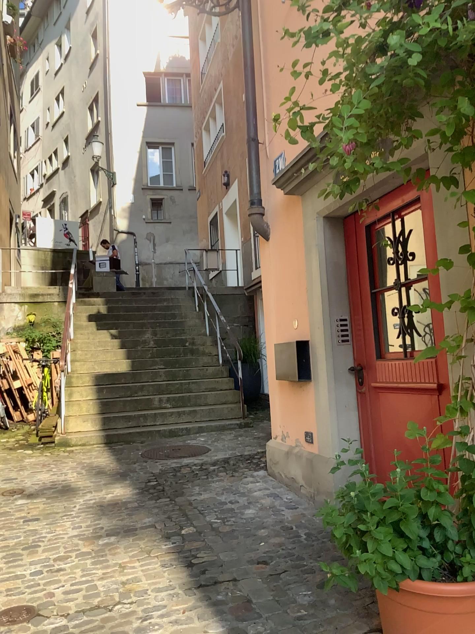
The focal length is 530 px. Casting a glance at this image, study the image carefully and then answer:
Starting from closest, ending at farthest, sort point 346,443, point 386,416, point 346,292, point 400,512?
point 400,512, point 346,443, point 386,416, point 346,292

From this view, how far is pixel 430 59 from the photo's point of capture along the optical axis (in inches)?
71.6

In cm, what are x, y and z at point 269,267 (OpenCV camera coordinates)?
(25, -38, 422)

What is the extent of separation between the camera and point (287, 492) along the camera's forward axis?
383 centimetres

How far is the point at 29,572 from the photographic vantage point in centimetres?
277

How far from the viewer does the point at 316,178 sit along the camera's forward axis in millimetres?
3377

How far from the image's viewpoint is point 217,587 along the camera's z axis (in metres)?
2.49

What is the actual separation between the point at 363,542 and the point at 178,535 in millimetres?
1537

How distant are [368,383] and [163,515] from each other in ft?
5.32

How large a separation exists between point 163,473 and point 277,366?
1445 millimetres

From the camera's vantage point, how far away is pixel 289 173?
3.43 m

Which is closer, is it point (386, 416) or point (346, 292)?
point (386, 416)

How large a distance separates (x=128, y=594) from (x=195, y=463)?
2.33m

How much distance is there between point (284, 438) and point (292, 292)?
115 cm

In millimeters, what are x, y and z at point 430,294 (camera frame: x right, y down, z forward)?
(930, -99, 2545)

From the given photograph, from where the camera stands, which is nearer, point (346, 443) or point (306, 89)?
point (346, 443)

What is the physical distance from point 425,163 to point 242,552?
7.09ft

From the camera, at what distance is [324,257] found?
11.6 feet

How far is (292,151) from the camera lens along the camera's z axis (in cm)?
369

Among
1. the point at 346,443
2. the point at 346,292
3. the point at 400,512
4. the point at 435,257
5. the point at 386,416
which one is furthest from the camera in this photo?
the point at 346,292

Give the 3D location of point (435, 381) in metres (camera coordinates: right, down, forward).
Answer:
(0.98, 0.33, 2.62)

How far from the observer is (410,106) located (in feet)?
6.49
